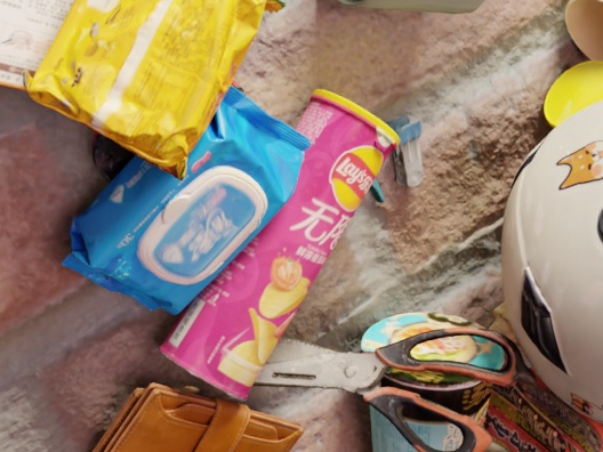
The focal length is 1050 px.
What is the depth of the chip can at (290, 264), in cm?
72.9
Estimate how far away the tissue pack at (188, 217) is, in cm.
66.9
